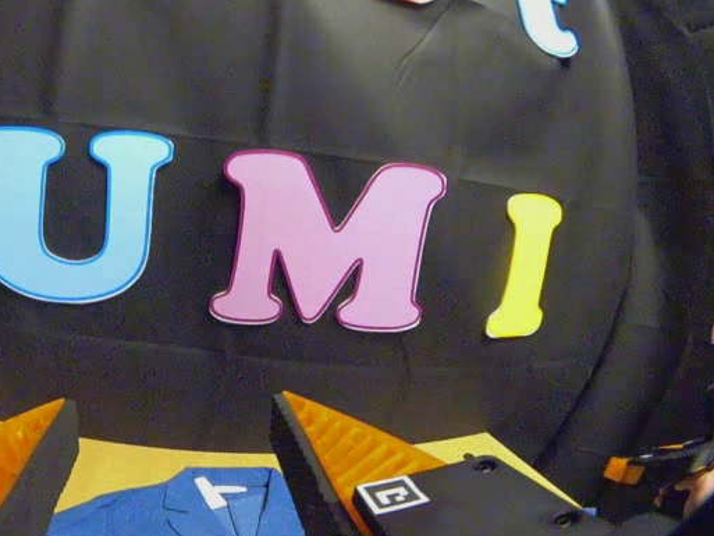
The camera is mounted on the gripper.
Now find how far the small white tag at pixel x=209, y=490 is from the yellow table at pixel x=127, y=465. The small white tag at pixel x=209, y=490 lies at a distance from the yellow table at pixel x=127, y=465 of about 15.8cm.
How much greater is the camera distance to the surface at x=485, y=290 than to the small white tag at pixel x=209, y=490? Behind the small white tag at pixel x=209, y=490, at a greater camera distance, sits the surface at x=485, y=290, by 20.3cm.
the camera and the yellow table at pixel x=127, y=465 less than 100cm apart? Yes
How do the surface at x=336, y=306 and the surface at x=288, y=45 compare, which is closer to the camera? In the depth comparison of the surface at x=336, y=306 and the surface at x=288, y=45, the closer one is the surface at x=288, y=45.
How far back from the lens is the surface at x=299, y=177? The camera sees the surface at x=299, y=177 at a depth of 63.8cm.
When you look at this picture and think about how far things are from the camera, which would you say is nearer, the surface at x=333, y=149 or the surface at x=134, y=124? In this photo, of the surface at x=333, y=149 and the surface at x=134, y=124, the one closer to the camera is the surface at x=134, y=124.
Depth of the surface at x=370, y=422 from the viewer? From the viewpoint of this photo, the surface at x=370, y=422 is 80.7cm away.
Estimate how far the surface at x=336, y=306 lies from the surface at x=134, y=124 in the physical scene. The straight-line distance between the surface at x=134, y=124 and the surface at x=336, y=306 is 44.6cm.
